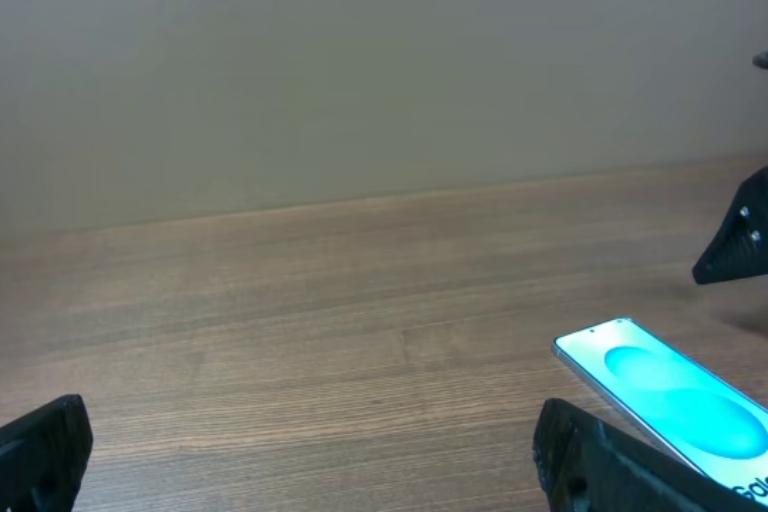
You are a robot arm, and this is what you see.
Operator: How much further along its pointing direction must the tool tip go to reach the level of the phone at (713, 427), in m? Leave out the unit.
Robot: 0.128
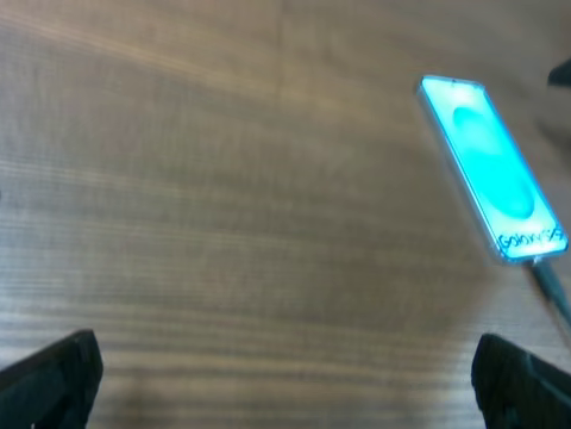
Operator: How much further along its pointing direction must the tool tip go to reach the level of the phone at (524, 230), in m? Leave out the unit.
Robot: 0.149
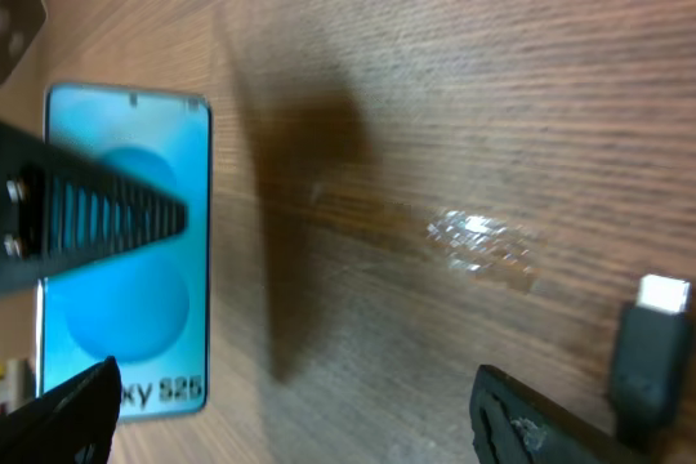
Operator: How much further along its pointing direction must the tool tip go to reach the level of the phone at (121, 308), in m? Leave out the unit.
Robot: 0.069
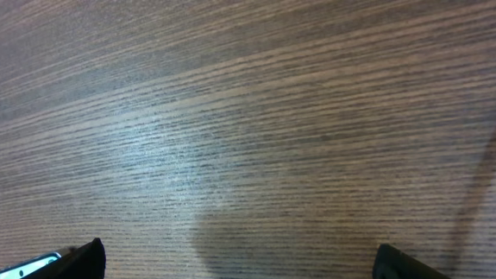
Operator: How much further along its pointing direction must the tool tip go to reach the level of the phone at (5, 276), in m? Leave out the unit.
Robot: 0.042
